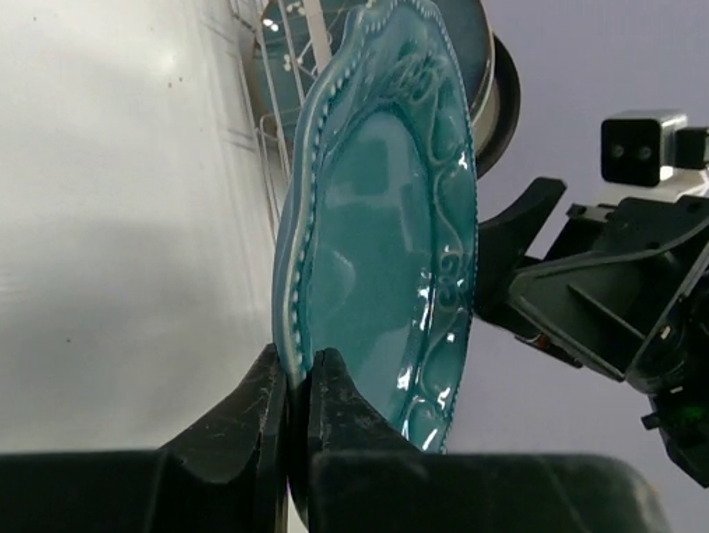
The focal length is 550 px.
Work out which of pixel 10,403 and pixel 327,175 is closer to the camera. That would be pixel 327,175.
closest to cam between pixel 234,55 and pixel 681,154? Pixel 681,154 is nearer the lens.
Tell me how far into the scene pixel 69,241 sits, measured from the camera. I'd say 28.7 cm.
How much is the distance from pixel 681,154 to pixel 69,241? Around 34.7 cm.
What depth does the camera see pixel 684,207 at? The camera is 27.7 cm from pixel 684,207.
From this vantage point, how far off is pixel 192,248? Roughly 38.9 cm.
